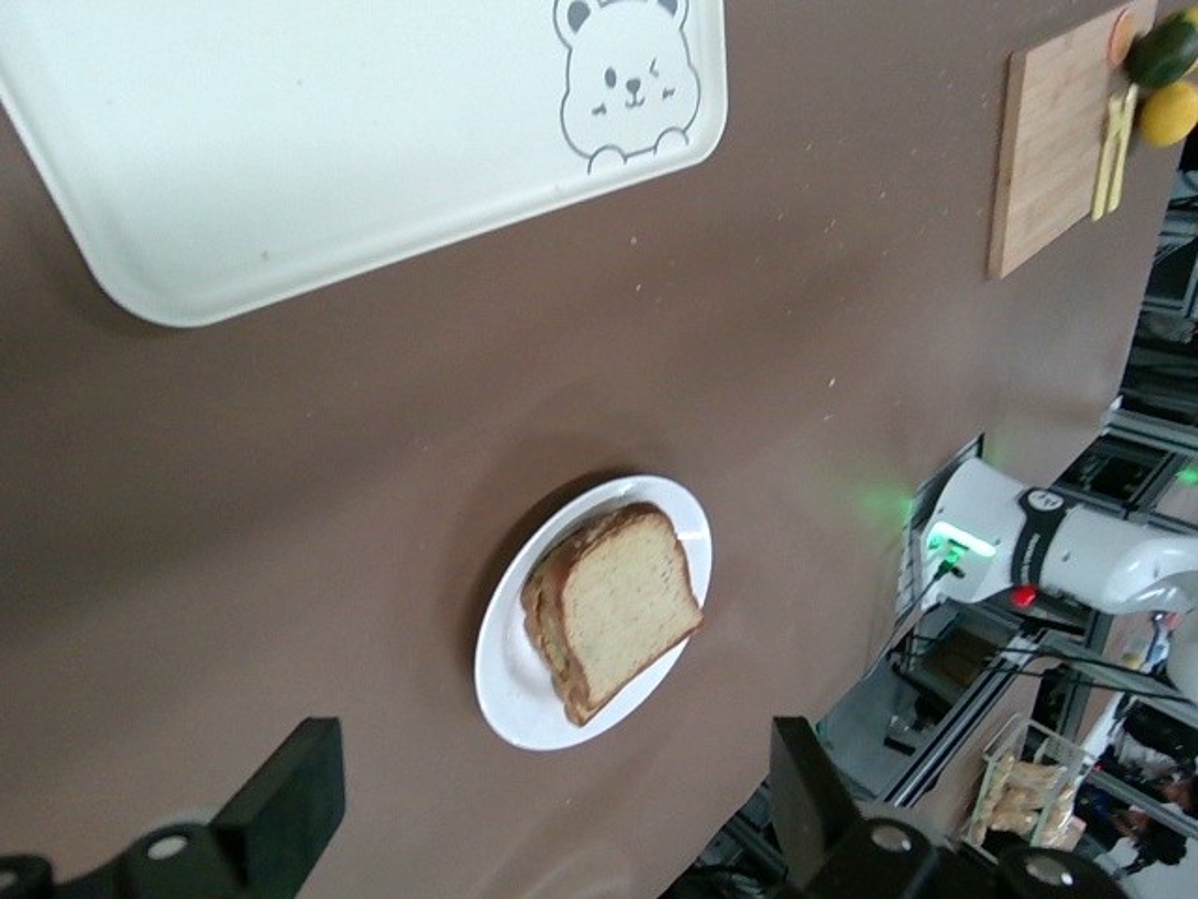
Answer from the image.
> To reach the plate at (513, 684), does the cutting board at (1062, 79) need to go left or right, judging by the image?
left
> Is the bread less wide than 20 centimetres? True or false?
true
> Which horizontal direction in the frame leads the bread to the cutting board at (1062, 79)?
right
